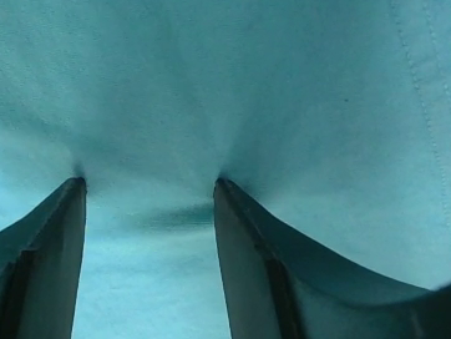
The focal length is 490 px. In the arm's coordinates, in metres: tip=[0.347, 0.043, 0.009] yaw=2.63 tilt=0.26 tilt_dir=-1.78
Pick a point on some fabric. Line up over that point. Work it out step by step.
Fabric: at (1, 10)
Where the gripper would land: (149, 187)
Error right in the picture ~ -0.035 m
Error up in the picture ~ 0.057 m
Picture right, in the arm's axes = (cos(yaw), sin(yaw)) = (cos(2.63), sin(2.63)) = (-0.872, 0.490)
Picture up, in the arm's axes = (-sin(yaw), cos(yaw)) = (-0.490, -0.872)
Move = error right * picture right + error up * picture up = -0.035 * (-0.872, 0.490) + 0.057 * (-0.490, -0.872) = (0.003, -0.067) m
Goal = tip + move = (0.347, 0.043) + (0.003, -0.067) = (0.350, -0.024) m
Length of the move = sqrt(0.003**2 + (-0.067)**2) = 0.067 m
Lined up before the move (within 0.02 m)? 0.067 >= 0.02, so no
